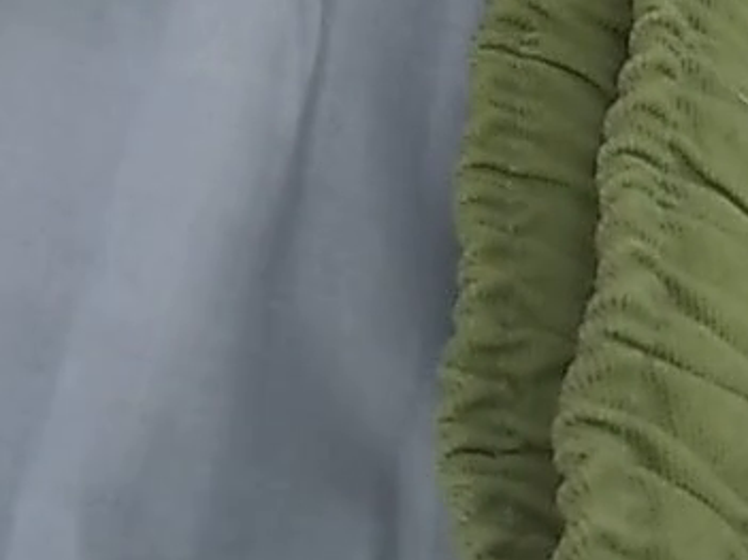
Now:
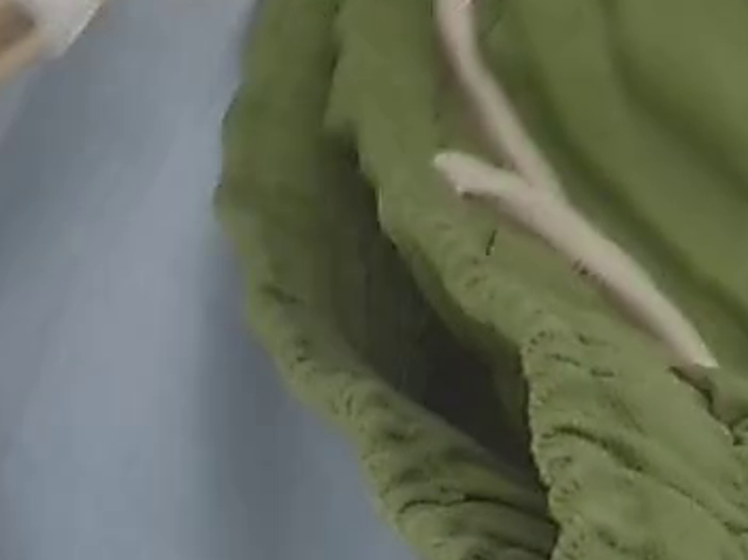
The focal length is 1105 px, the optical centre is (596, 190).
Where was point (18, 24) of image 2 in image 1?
out of view
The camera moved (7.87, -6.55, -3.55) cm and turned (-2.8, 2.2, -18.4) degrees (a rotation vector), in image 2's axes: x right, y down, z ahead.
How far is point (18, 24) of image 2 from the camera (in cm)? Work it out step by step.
In image 1: out of view, so can't triangulate
Depth by eye ≈ 11.1 cm
